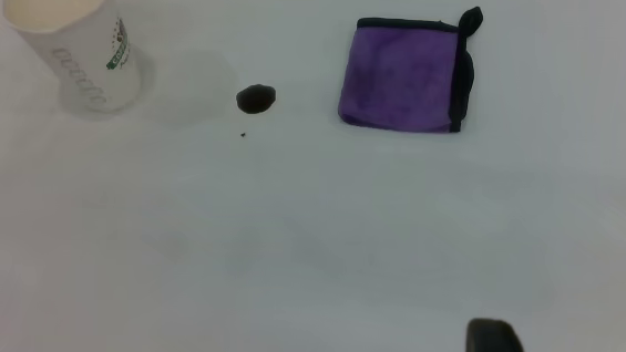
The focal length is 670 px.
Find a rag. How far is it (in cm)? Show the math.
Pixel: (401, 76)
Opposite edges: (349, 56), (474, 75)
Size in the image = √((474 − 349)² + (75 − 56)²) = 126 px
Real size ≈ 11.3 cm
Distance = focal length × real size ÷ size in the image = 670 × 11.3 ÷ 126 = 60.1 cm
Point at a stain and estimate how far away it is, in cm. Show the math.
Pixel: (256, 99)
Opposite edges: (236, 99), (275, 99)
Size in the image = 275 − 236 = 39 px
Real size ≈ 3.5 cm
Distance = focal length × real size ÷ size in the image = 670 × 3.5 ÷ 39 = 60.1 cm
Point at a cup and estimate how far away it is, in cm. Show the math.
Pixel: (78, 37)
Opposite edges: (36, 52), (122, 21)
Size in the image = √((122 − 36)² + (52 − 21)²) = 91 px
Real size ≈ 7.0 cm
Distance = focal length × real size ÷ size in the image = 670 × 7.0 ÷ 91 = 51.5 cm
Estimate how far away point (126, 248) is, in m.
0.538
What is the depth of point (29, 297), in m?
0.522
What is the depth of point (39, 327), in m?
0.508
